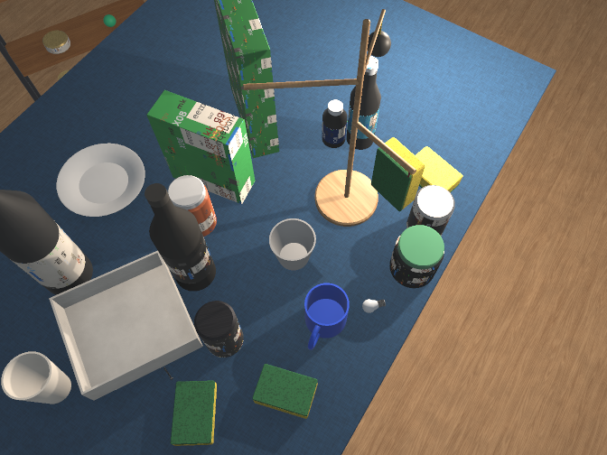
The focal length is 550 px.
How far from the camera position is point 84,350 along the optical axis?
0.996 metres

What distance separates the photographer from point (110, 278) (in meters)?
1.019

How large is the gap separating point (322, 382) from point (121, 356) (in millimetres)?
353

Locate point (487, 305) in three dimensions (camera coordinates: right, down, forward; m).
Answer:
(0.641, 0.273, 1.898)

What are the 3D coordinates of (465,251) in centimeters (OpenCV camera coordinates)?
(59.2, 8.7, 199.1)

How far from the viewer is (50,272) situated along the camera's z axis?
3.118 feet

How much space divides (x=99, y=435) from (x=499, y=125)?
0.994m

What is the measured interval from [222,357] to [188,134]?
390 millimetres

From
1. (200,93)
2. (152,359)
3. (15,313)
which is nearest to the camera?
(152,359)

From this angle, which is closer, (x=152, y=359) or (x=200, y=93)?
(x=152, y=359)

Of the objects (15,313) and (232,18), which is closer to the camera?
(232,18)

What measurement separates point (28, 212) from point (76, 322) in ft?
0.854

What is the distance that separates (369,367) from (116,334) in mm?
452

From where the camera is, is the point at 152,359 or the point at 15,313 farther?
the point at 15,313

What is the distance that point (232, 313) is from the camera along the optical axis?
2.947 feet

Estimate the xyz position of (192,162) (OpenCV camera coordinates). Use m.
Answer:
(-0.206, -0.122, 1.053)

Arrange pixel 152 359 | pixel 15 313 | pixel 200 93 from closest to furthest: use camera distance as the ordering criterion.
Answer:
pixel 152 359 < pixel 15 313 < pixel 200 93

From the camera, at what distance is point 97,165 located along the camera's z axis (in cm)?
116.5

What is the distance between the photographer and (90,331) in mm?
1011

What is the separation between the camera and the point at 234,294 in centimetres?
104.1

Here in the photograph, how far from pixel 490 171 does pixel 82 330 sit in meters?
0.856

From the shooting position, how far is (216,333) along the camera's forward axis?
0.884 meters

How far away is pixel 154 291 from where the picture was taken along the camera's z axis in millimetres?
1043
